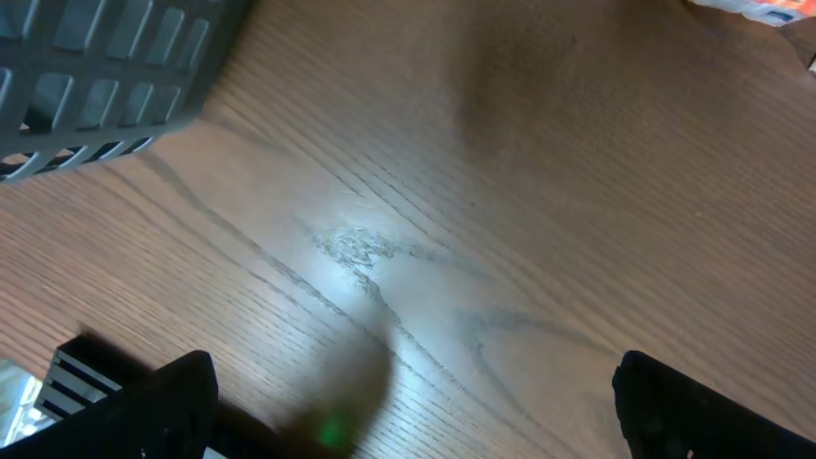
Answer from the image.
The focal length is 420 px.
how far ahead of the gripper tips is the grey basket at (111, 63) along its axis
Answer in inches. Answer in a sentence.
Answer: To be level with the grey basket at (111, 63), the gripper must still advance 3.9in.
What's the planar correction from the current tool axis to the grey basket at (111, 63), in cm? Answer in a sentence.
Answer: Aligning the claw with the grey basket at (111, 63) in the gripper frame takes 11.5cm left and 6.1cm up.
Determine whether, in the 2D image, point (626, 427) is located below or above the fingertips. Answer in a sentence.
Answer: Point (626, 427) appears below the fingertips in the 2D image.
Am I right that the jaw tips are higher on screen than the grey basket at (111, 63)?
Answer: No.
